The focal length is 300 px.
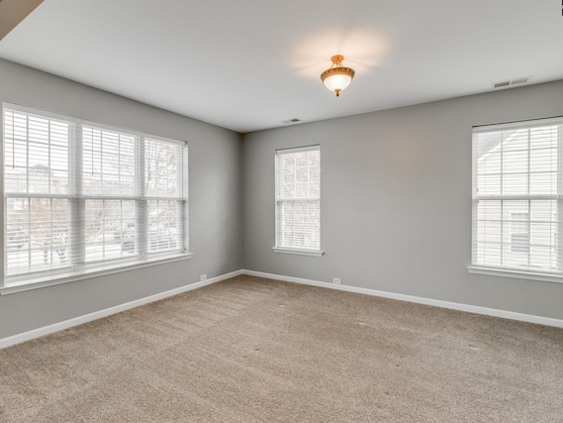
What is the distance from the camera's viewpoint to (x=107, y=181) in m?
3.64

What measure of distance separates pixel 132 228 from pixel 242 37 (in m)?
2.81

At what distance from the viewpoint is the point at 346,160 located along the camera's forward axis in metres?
4.74

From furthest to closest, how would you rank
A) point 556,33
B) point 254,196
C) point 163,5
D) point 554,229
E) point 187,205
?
point 254,196 → point 187,205 → point 554,229 → point 556,33 → point 163,5

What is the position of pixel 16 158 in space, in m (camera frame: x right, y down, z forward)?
(-2.62, -0.52, 2.89)

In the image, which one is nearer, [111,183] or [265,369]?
[265,369]

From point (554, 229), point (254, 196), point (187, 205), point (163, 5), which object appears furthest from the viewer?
point (254, 196)

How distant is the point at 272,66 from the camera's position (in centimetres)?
300

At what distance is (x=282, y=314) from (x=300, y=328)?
455mm

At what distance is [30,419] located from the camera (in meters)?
1.87

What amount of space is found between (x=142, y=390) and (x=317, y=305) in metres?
2.42

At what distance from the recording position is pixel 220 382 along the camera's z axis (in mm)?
2295

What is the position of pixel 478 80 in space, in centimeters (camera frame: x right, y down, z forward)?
(219, -146, 338)

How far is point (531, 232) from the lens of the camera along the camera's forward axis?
11.8ft

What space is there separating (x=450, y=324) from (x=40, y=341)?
172 inches

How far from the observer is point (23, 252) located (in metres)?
2.94

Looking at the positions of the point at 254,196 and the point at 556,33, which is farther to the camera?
the point at 254,196

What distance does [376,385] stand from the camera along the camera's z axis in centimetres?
229

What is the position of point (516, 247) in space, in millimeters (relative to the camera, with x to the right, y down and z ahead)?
(2817, 428, 3660)

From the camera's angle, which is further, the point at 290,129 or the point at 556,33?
the point at 290,129

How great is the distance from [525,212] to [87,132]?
5264 mm

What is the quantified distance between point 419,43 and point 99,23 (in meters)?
2.58

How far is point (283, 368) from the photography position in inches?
99.0
